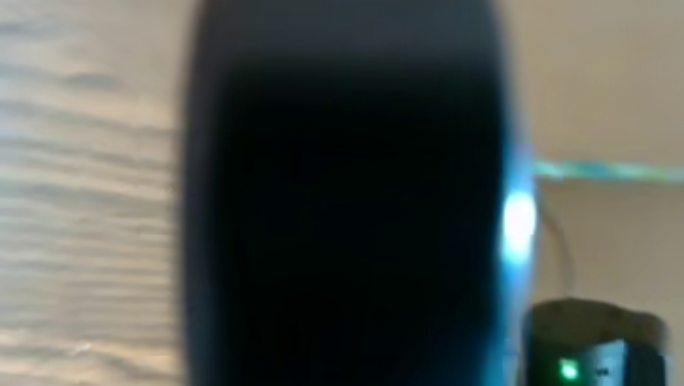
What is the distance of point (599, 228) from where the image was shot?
3.485ft

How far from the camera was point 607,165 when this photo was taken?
3.470 feet

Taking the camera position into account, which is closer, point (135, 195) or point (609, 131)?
point (135, 195)

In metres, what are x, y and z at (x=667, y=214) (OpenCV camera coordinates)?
(0.536, 0.037, 1.023)

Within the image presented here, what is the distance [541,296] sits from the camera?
1071mm

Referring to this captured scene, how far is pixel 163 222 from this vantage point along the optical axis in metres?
0.31

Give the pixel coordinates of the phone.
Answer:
(350, 250)

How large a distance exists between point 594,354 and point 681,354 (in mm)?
810

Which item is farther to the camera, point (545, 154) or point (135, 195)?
point (545, 154)

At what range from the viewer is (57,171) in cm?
25.1

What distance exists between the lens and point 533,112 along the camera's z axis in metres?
0.89

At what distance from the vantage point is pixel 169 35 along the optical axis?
0.31 meters

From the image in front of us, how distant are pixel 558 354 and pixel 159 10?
0.25 metres

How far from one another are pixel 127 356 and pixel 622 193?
97.1 cm

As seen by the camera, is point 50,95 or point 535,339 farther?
point 535,339

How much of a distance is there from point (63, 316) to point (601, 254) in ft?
3.18

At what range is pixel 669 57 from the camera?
0.68 meters

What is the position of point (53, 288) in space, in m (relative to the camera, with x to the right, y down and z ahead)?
(-0.121, 0.040, 0.251)
